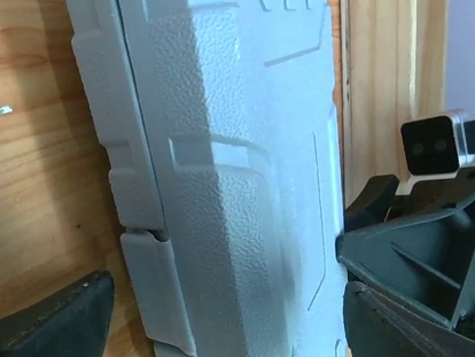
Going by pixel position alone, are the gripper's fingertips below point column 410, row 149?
yes
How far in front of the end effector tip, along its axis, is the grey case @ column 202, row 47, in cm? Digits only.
2.0
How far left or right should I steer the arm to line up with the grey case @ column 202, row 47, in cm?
0.5 to the left
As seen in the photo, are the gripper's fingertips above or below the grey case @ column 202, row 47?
below
